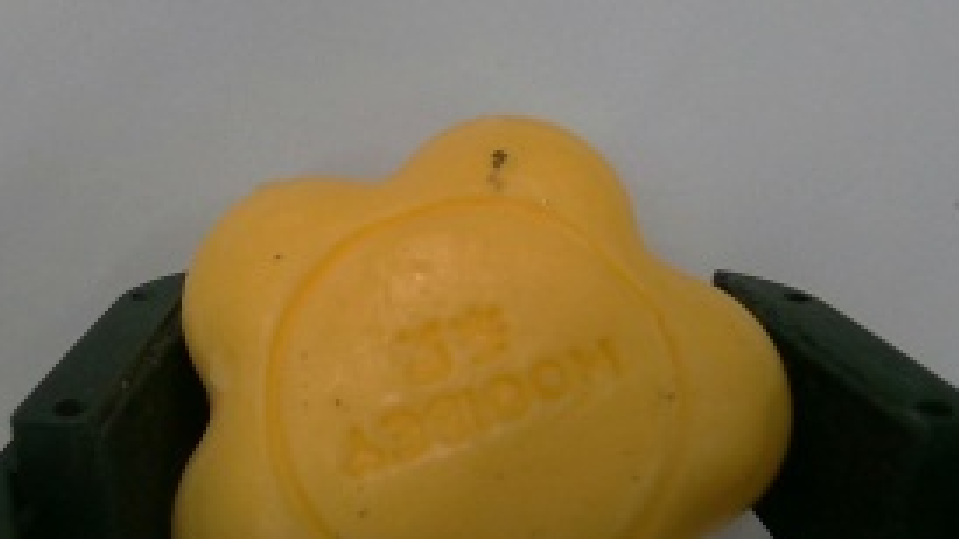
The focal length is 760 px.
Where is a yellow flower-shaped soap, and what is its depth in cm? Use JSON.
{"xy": [498, 393], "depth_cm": 6.1}
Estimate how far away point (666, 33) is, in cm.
12.3
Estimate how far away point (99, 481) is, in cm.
6.5
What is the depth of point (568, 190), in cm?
6.9
